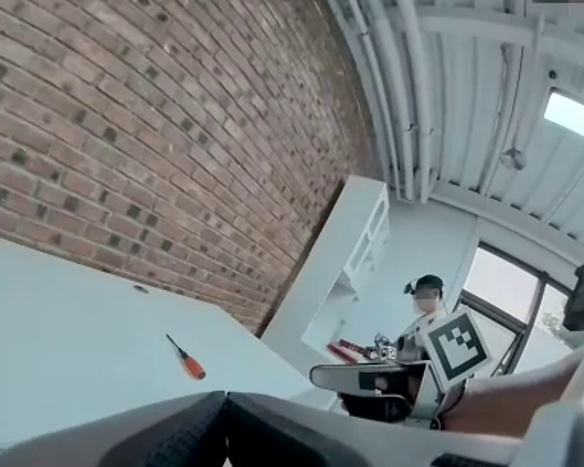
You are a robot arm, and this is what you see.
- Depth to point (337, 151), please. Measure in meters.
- The z-distance from the camera to point (337, 151) is 1.66 metres.
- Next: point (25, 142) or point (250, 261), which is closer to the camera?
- In the comparison between point (25, 142) and point (250, 261), the closer to the camera is point (25, 142).
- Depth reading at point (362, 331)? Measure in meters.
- In camera coordinates, point (362, 331) has a depth of 2.30 metres.
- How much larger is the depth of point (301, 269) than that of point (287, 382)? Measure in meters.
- Taking point (287, 382) as the reference, point (301, 269) is farther away by 0.95 metres.
